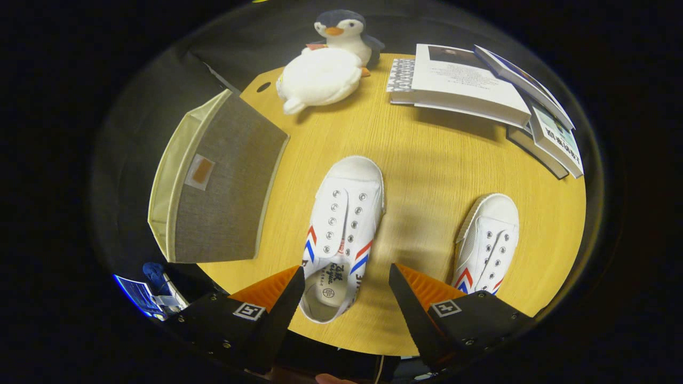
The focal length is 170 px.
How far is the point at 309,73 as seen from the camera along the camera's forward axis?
0.214m

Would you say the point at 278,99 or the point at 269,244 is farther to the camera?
the point at 278,99

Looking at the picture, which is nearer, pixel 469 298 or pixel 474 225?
pixel 469 298

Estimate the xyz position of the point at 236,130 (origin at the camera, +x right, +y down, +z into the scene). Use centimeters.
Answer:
(-15.4, -11.0, 19.1)

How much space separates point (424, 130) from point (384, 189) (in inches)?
5.11

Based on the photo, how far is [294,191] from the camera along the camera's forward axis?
0.285 meters

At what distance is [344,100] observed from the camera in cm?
30.3

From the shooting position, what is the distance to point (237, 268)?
286mm

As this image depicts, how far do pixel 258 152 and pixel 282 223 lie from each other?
14.2cm

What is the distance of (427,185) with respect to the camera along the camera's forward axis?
0.734ft

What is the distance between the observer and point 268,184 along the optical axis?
0.290 m

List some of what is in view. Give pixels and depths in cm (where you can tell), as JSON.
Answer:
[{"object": "penguin plush", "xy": [347, 33]}, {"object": "white plush toy", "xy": [319, 79], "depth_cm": 21.8}, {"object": "round wooden table", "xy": [427, 160], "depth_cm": 23.1}, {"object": "storage box", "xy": [227, 181], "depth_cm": 19.8}, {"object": "white canvas shoe", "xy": [344, 234]}]

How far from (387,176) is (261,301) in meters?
0.226

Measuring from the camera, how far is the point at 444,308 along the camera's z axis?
0.205ft

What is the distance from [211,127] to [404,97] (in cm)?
29.1

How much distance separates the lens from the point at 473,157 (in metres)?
0.207

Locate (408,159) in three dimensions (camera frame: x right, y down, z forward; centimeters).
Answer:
(8.9, -6.6, 24.0)

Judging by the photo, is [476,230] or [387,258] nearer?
[476,230]
